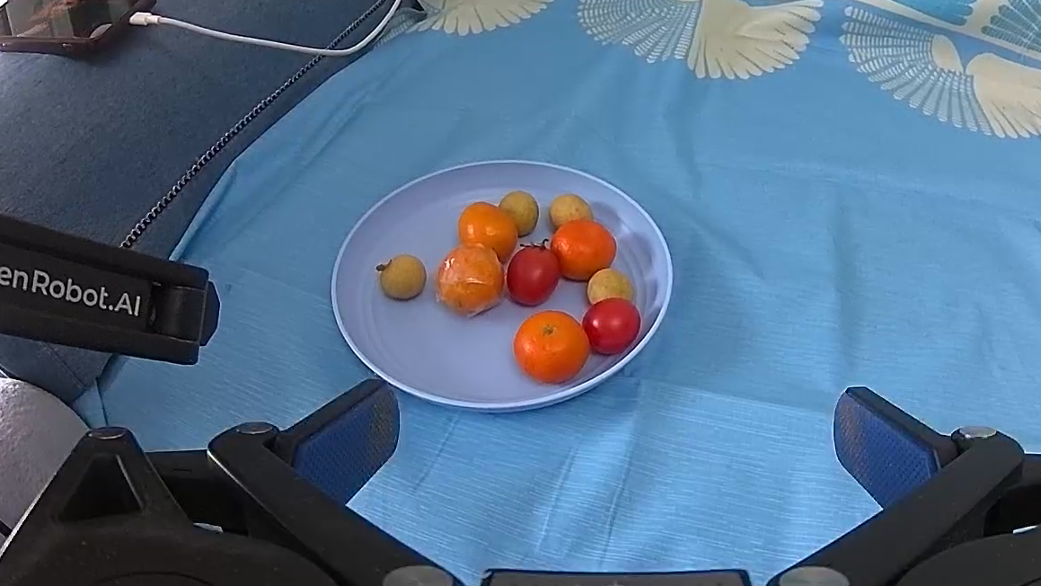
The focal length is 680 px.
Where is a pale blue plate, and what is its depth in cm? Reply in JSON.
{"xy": [452, 359], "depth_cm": 34.9}
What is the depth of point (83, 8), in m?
0.33
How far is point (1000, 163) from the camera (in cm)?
50.3
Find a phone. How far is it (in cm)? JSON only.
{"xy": [63, 31], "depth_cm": 31.1}
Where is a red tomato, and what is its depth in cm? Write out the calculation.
Location: (612, 324)
Endpoints: (587, 336), (639, 314)
Apparent size = sqrt((639 - 587)^2 + (336 - 314)^2) = 56 px
Physical size ≈ 2.9 cm
Distance = focal length * physical size / apparent size = 680 * 2.9 / 56 = 35.2 cm
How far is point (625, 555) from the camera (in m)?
0.27
